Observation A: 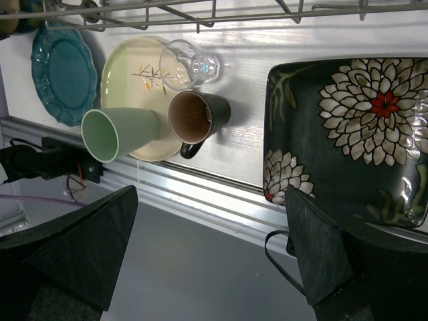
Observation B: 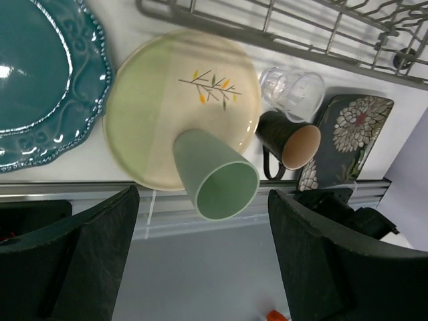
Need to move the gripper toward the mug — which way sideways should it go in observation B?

right

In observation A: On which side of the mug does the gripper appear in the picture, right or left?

right

